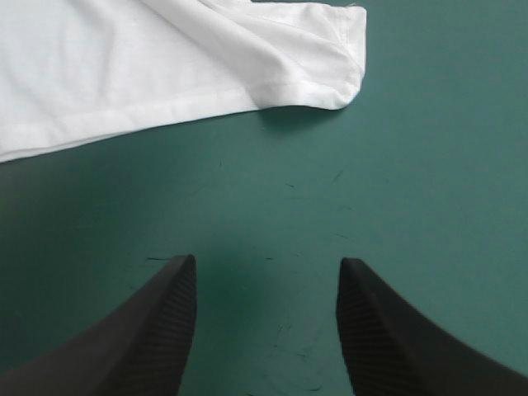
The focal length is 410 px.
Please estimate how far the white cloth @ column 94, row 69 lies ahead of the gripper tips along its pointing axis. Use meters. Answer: 0.211 m.
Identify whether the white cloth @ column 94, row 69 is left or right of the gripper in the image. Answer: Left.
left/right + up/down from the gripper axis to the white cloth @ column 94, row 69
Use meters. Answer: Left 0.127 m; up 0.041 m.
